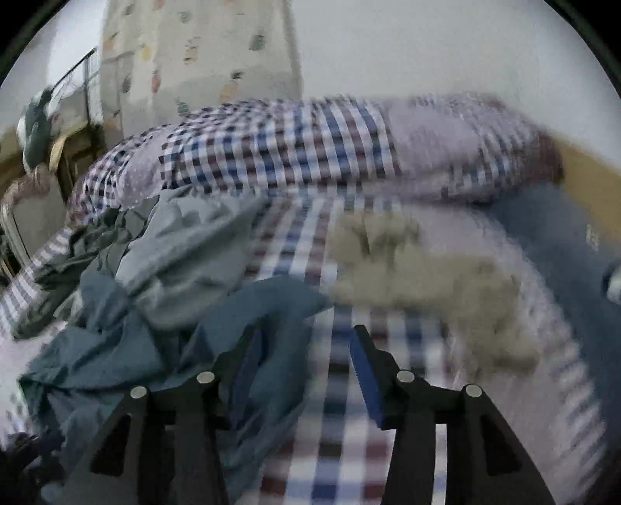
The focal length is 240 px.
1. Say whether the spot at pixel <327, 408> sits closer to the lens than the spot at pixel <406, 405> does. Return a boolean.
false
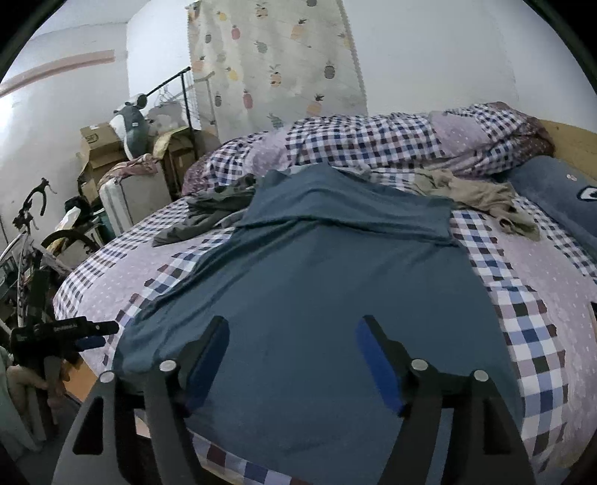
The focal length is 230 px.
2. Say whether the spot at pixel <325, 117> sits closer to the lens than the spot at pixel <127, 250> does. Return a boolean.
false
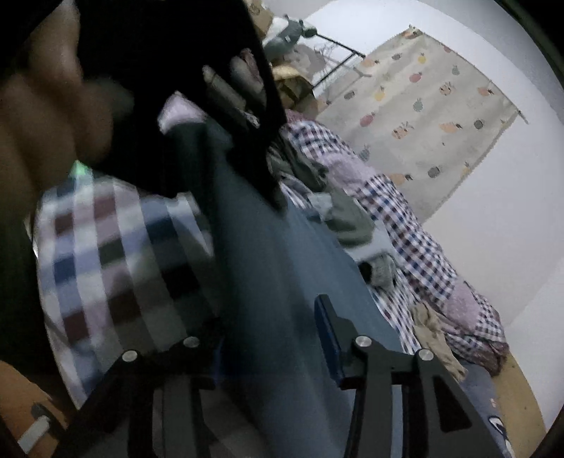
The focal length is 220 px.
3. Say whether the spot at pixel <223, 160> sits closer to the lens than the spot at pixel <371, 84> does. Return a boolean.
true
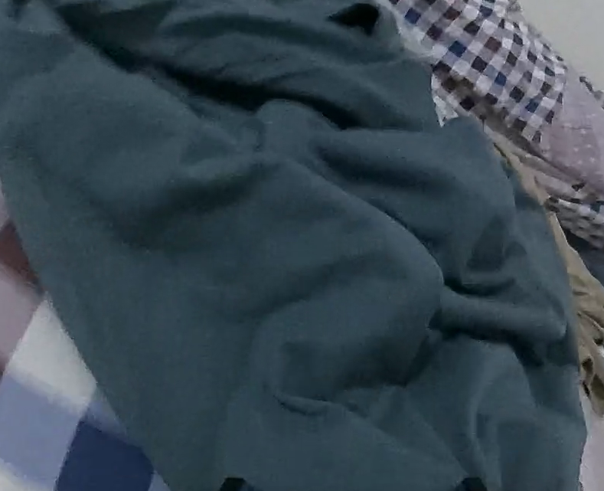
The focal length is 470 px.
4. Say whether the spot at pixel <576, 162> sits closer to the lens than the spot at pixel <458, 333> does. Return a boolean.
false
